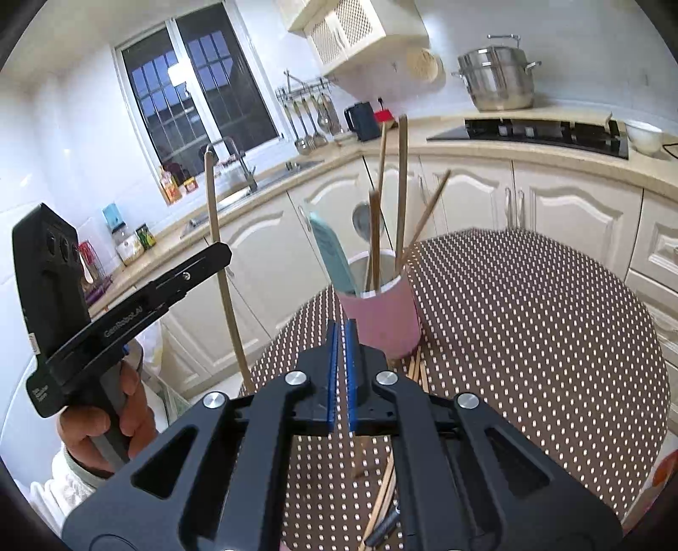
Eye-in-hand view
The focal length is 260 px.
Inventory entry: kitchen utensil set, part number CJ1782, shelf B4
Q1. Say the depth of the stove at pixel (530, 129). Tell me briefly.
A1. Roughly 21.3 inches.

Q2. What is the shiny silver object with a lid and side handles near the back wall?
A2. It is a metal cooking pot.

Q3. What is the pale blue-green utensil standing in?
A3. It is standing in a pink cup, along with some wooden sticks.

Q4. Is the gap between the camera and the pot at pixel (498, 79) smaller than 42 inches? Write 1 for yes and 0 for no.
A4. 1

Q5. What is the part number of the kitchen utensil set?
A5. CJ1782

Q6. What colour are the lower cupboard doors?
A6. White or cream

Q7. How far off is the cup at pixel (382, 316) from whoever took this picture? Tell me briefly.
A7. Depth: 10.1 inches.

